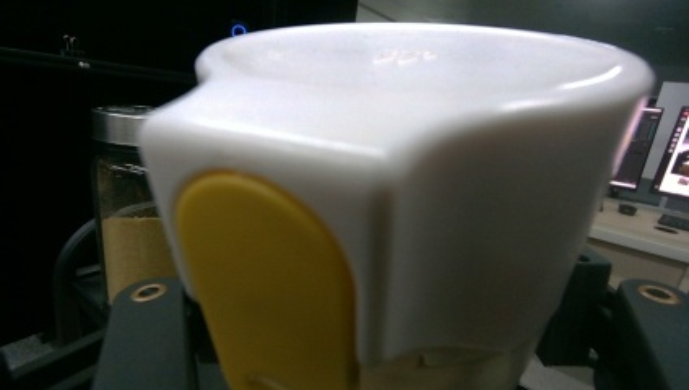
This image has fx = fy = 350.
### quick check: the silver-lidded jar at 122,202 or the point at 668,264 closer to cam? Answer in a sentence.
The nearer one is the silver-lidded jar at 122,202.

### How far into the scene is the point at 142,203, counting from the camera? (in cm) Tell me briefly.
17.2 cm or so.

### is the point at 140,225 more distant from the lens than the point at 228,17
No.

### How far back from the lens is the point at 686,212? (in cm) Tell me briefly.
129.7 cm, roughly.

